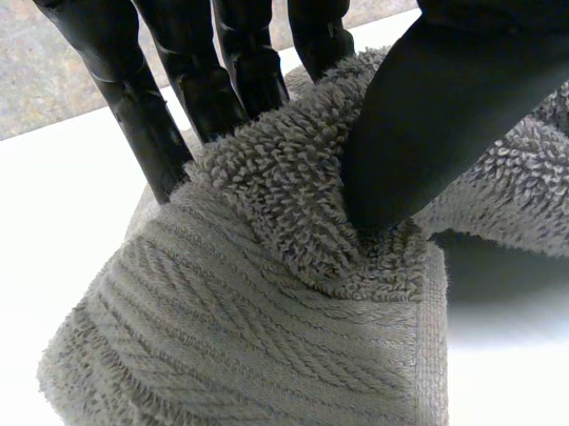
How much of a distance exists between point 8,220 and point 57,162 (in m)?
0.12

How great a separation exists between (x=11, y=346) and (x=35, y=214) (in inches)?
6.13

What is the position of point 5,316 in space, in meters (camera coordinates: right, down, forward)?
(-0.145, 0.054, 0.220)

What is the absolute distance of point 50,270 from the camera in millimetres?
248

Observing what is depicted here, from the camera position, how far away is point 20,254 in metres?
0.28

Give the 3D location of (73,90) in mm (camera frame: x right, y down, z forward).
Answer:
(-302, -175, 601)

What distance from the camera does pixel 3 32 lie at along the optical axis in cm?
54.3

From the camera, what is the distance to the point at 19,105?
583mm

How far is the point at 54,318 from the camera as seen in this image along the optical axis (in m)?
0.21

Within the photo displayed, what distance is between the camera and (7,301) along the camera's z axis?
231mm

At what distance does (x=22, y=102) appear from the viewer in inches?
22.94

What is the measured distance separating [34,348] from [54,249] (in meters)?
0.09

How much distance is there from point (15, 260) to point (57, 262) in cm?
3.7

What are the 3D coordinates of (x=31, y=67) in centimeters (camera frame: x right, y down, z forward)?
(-34.3, -19.8, 57.0)

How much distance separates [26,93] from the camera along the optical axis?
0.58 meters

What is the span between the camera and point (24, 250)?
27.7 cm

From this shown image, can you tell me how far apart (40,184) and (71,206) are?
0.276 feet
